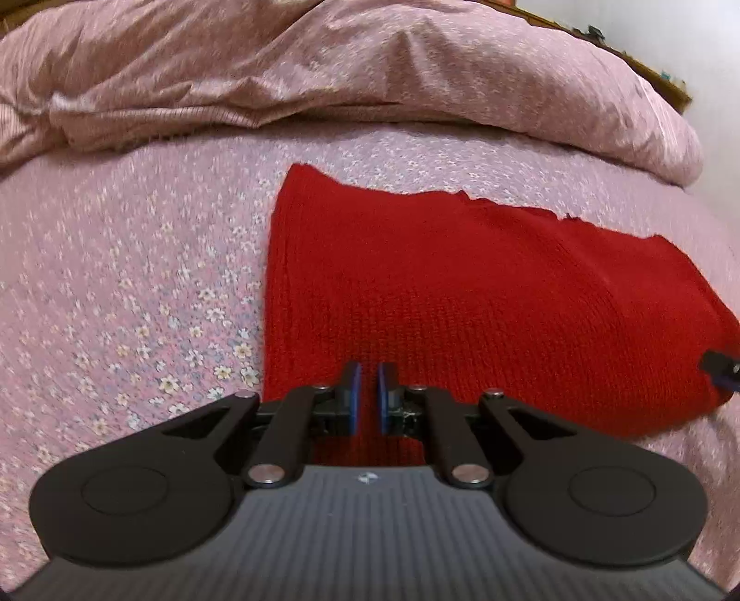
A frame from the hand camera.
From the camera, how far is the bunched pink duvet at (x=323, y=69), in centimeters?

34.3 cm.

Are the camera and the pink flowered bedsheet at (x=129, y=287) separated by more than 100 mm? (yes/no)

Yes.

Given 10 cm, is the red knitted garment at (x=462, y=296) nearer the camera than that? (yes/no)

No.

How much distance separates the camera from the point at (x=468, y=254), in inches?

8.4 in.

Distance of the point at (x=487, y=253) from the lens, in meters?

0.215 m.

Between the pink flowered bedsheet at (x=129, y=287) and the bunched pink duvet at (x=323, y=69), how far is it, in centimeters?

31.2 cm.

